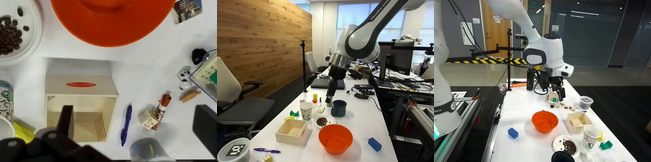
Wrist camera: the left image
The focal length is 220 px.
In terms of distance from the camera, does the letter block near (147, 119) exceed the white plate near (29, 44)? Write 1 for yes and 0 for no.
1
The open wooden box near (81, 86) to the letter block near (147, 119), how far?
7.3 in
Tell me: point (93, 69) or the purple pen near (126, 123), which is nearer the camera?
point (93, 69)
Which one is less deep in the scene, the brown marker near (162, 108) or the orange bowl near (112, 28)?
the orange bowl
At what distance from the camera does point (205, 7) appear?
15.3 in
Depth reading at the open wooden box near (81, 86)?
16.0 in
Point (20, 109) or point (16, 144), which one's closer?
point (16, 144)
In terms of depth, which comes first from the camera: point (92, 64) or point (120, 109)?
point (92, 64)
